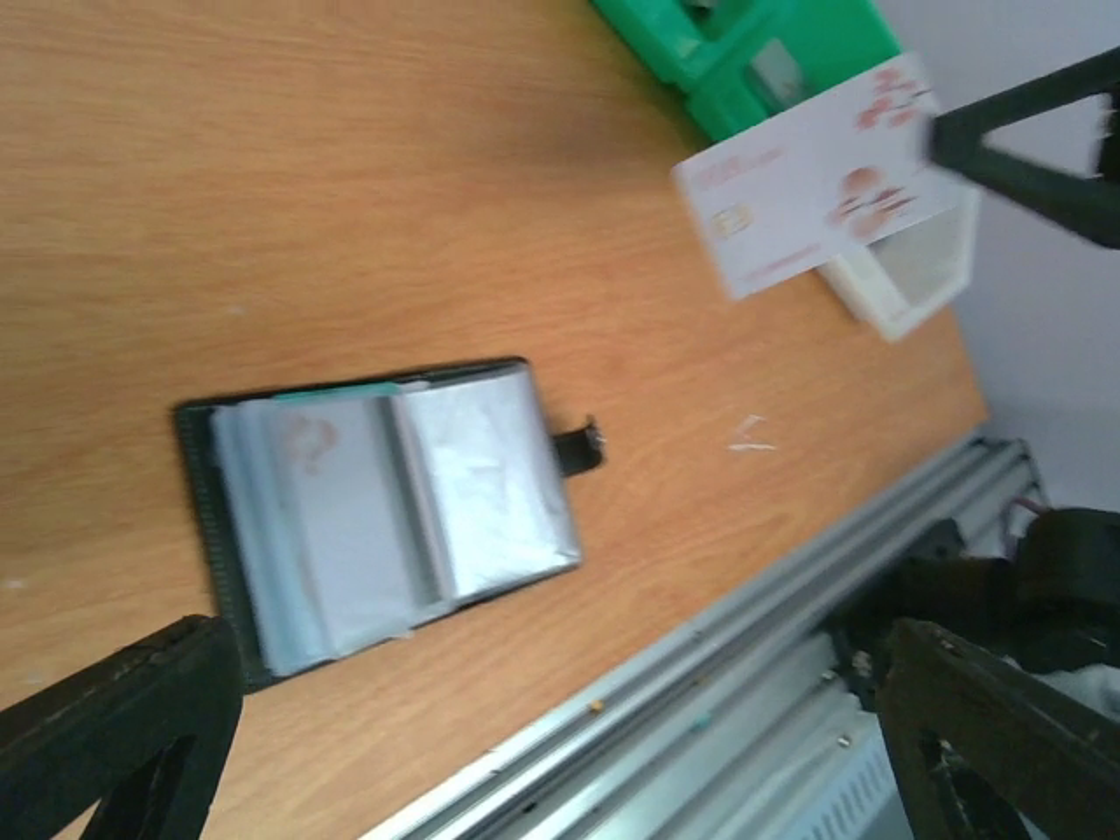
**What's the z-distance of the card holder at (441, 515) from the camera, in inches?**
11.1 inches

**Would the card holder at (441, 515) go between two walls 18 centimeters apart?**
yes

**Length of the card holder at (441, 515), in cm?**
16.5 centimeters

